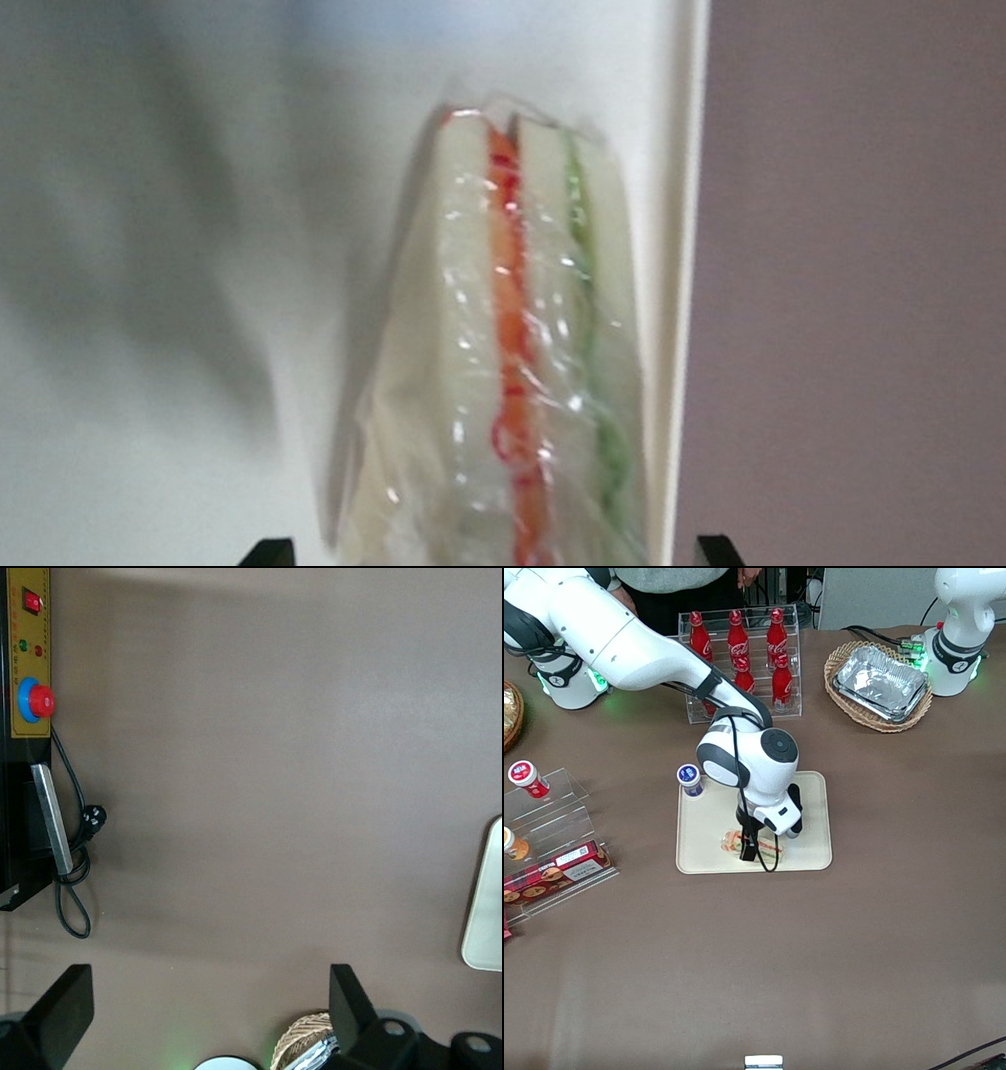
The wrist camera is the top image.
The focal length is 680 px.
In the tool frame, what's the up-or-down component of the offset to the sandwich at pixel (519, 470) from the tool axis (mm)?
Looks like 21 millimetres up.
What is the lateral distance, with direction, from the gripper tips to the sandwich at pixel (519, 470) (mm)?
It comes to 5 millimetres right.
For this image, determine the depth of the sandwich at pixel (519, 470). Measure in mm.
142 millimetres, roughly.
